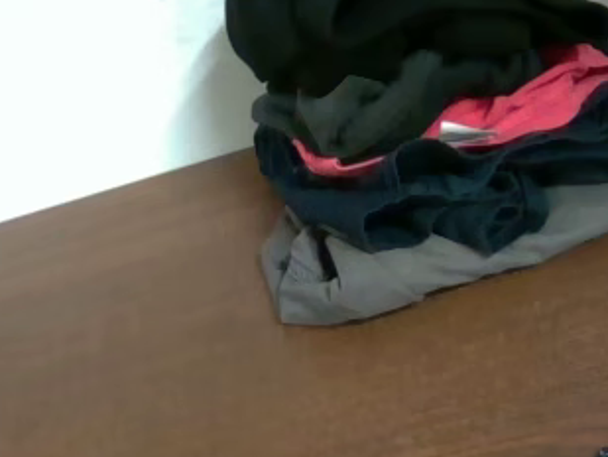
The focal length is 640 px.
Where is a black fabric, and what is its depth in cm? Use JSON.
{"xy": [353, 125], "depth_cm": 37.2}
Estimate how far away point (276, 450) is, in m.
0.312
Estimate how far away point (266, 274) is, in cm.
42.9
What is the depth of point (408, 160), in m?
0.363
